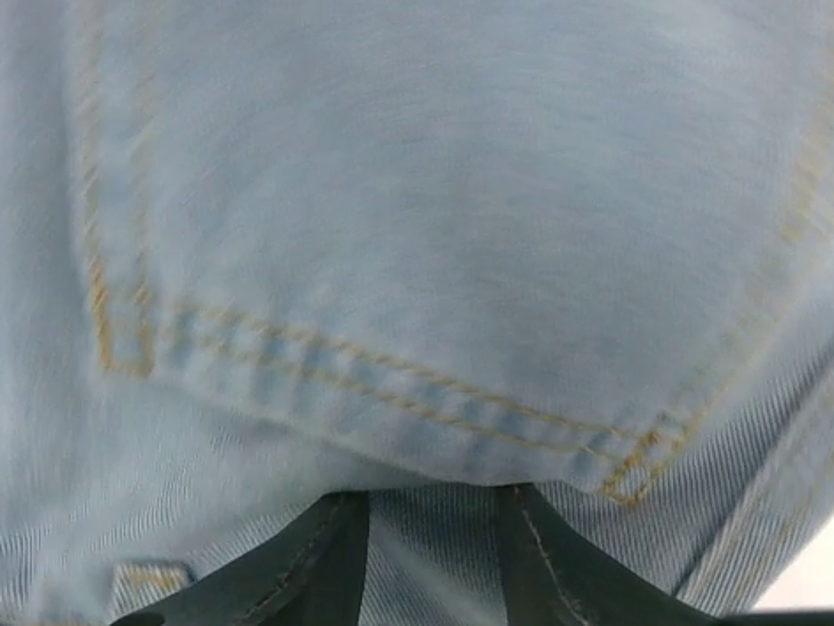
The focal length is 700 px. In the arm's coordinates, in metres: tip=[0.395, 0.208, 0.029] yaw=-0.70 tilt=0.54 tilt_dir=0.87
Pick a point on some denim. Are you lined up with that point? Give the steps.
Denim: pixel (636, 243)
Spot straight below the gripper: (433, 489)
Error right in the image ~ 0.039 m
Error up in the image ~ 0.052 m
Image right, in the arm's axes = (cos(yaw), sin(yaw)) = (cos(-0.70), sin(-0.70)) = (0.765, -0.644)
Image up, in the arm's axes = (-sin(yaw), cos(yaw)) = (0.644, 0.765)
Move = error right * image right + error up * image up = 0.039 * (0.765, -0.644) + 0.052 * (0.644, 0.765) = (0.063, 0.015) m
Target = tip + move = (0.395, 0.208) + (0.063, 0.015) = (0.458, 0.223) m
Distance to move = sqrt(0.063**2 + 0.015**2) = 0.065 m
Lined up (within 0.02 m)? 0.065 >= 0.02, so no
